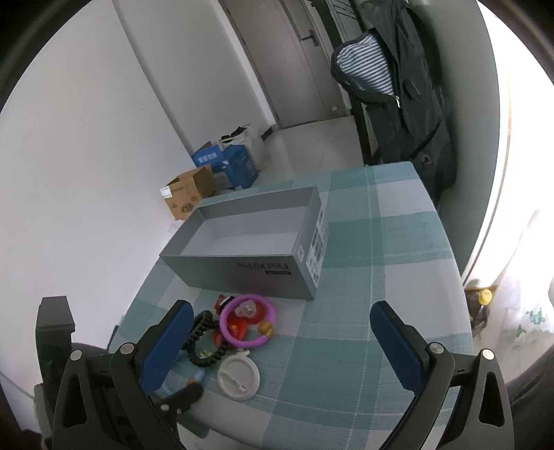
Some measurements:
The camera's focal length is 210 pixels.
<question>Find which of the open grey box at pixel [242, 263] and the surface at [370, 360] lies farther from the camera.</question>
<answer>the open grey box at pixel [242, 263]</answer>
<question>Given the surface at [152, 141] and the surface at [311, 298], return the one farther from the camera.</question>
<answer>the surface at [152, 141]</answer>
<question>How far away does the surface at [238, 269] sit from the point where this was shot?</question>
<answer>around 196 millimeters</answer>
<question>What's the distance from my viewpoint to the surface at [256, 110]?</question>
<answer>around 2040 millimeters</answer>
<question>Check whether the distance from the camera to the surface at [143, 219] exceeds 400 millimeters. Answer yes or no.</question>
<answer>yes</answer>
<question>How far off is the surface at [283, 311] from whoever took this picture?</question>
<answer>around 196 millimeters</answer>
